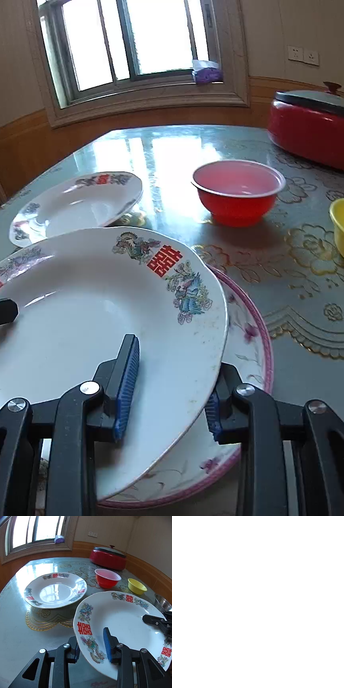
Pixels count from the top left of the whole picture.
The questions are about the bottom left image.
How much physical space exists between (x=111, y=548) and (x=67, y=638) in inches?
28.85

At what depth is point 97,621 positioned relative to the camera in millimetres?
131

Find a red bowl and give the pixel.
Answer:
(107, 579)

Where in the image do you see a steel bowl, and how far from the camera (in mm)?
(161,602), 293 mm

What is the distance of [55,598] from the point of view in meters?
0.230

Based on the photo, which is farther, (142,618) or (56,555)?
(56,555)

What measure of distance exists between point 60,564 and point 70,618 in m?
0.453

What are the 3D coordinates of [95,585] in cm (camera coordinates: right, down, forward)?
(4.1, -7.0, 34.0)

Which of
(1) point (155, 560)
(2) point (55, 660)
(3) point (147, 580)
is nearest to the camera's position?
(2) point (55, 660)

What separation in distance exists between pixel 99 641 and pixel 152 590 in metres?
0.651

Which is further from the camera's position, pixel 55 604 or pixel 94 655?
pixel 55 604

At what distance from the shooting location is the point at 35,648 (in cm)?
12.4

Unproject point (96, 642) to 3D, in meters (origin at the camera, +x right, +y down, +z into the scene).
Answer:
(0.012, 0.053, 0.097)

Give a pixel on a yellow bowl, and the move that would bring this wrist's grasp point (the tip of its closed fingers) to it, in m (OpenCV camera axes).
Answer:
(137, 588), offset (0.223, -0.112, 0.192)

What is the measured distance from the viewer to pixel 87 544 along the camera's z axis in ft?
3.761

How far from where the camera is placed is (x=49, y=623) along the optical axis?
177mm

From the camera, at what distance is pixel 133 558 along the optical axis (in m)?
1.247

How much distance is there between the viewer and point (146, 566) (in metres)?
1.029

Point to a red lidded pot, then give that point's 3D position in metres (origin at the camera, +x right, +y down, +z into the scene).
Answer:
[109,558], at (0.163, -0.330, 0.530)

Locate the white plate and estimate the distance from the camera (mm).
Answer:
(122, 622), 149 mm

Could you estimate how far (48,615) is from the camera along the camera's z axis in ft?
0.634

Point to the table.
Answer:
[7, 628]

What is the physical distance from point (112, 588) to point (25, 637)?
0.358 m
